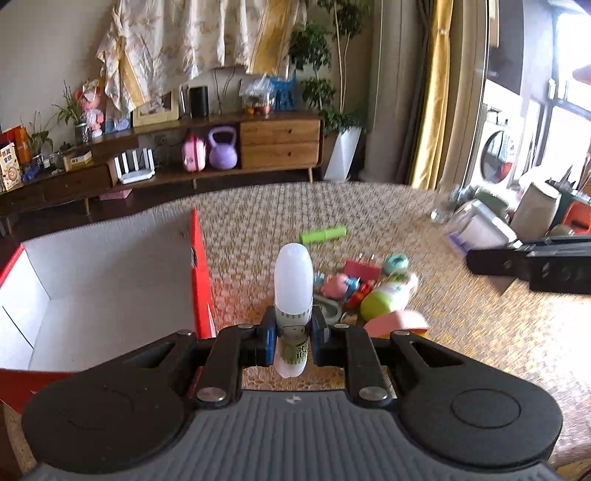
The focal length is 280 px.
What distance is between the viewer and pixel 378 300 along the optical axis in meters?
0.289

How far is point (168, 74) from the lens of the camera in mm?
1369

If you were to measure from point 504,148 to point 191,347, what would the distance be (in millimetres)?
2467

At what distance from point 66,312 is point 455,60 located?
205.5 centimetres

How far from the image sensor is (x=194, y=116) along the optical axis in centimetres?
159.2

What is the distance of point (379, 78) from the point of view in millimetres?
1509

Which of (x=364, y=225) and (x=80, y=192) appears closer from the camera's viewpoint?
(x=364, y=225)

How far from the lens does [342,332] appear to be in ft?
0.334

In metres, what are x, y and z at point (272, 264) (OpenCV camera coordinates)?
(-0.031, 0.027, 0.411)

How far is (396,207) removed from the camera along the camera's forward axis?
0.579 metres

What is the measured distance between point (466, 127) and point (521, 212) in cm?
135.0

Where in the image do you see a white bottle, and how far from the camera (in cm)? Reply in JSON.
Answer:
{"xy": [293, 292], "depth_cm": 11.8}

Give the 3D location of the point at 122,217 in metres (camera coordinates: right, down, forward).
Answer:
(-1.060, -0.185, 1.488)

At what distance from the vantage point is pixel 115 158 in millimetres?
1436

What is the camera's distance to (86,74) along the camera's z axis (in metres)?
1.198

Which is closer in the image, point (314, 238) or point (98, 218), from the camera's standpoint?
point (314, 238)

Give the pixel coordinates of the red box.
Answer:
(201, 266)

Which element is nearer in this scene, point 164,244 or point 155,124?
point 164,244

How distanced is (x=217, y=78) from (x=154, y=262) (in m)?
1.707
